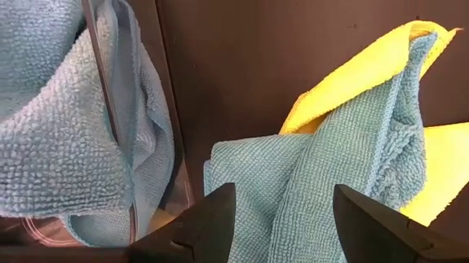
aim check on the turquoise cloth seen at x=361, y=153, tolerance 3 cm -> No.
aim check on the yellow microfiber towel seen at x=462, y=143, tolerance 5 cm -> No.
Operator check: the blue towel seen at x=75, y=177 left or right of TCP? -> It's left for the blue towel seen at x=75, y=177.
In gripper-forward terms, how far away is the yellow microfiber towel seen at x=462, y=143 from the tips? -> The yellow microfiber towel seen at x=462, y=143 is 0.052 m ahead.
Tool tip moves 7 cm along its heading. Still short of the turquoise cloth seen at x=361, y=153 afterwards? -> No.
